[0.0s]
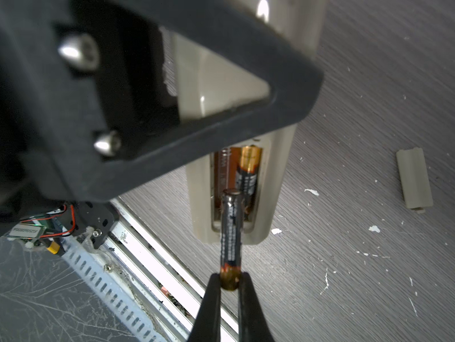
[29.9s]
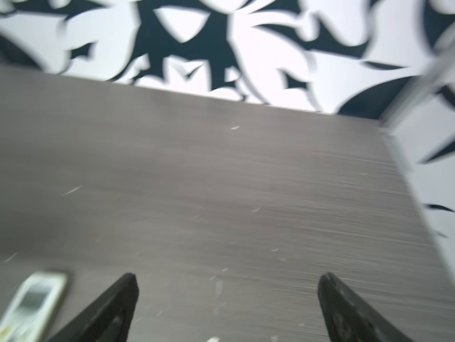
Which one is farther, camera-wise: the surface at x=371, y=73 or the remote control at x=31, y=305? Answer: The surface at x=371, y=73
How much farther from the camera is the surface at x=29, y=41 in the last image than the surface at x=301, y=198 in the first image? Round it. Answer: 32 cm
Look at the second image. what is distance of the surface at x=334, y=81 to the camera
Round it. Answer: 51 cm
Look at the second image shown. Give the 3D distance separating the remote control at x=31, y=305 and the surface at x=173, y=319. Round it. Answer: 19 cm
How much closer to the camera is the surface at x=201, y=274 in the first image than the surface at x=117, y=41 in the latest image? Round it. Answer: 26 cm
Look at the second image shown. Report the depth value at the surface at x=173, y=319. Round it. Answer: 26 cm
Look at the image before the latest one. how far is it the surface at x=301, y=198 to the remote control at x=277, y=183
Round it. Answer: 15 cm
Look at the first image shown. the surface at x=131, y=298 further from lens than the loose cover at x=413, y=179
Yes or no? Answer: Yes
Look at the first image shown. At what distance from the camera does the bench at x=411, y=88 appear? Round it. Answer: 19 cm
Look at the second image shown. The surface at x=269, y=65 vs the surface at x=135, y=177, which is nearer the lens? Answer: The surface at x=135, y=177
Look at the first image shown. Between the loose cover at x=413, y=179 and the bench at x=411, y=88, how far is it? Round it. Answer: 9 cm
